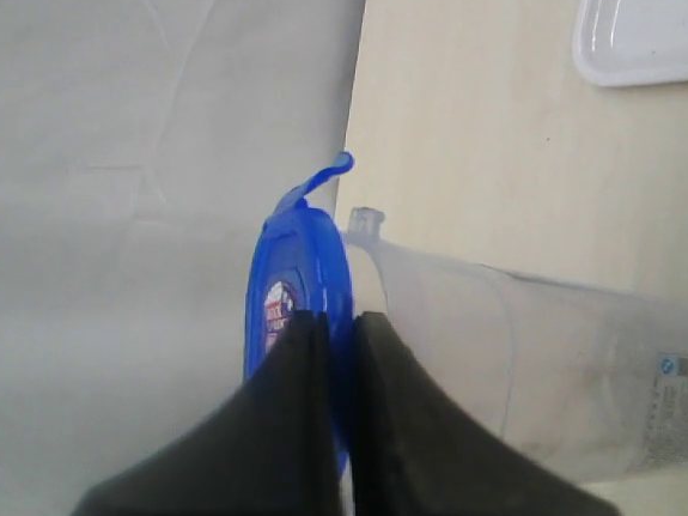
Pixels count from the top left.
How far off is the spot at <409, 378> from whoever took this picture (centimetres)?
9.3 centimetres

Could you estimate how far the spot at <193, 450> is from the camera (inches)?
2.7 inches

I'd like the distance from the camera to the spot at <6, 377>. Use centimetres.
47.8 centimetres

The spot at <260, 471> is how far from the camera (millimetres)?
64 millimetres

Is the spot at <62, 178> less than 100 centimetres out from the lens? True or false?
True

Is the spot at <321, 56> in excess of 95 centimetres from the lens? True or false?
False

